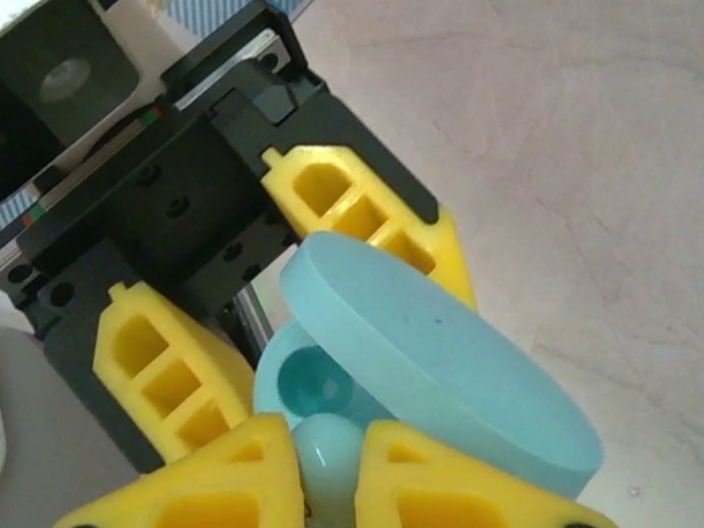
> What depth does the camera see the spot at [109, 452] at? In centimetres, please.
It's 60 cm away.
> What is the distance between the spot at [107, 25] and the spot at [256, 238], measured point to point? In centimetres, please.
Somewhere around 9 cm.
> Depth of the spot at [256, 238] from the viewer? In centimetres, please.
I'd say 18 cm.
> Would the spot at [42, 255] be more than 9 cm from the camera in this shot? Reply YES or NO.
YES
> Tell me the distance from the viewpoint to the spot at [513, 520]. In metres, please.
Estimated at 0.07 m.
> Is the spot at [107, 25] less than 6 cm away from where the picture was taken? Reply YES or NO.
NO
